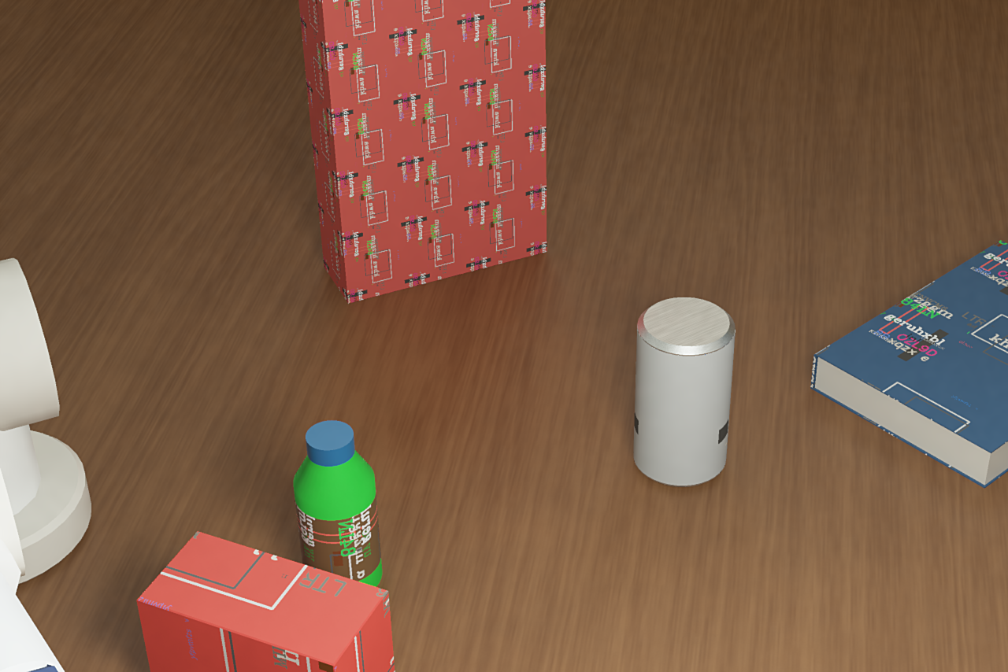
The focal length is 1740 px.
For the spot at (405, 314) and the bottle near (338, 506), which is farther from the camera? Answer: spot at (405, 314)
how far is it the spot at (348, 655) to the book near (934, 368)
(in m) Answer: 0.52
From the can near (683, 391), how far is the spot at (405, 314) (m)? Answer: 0.31
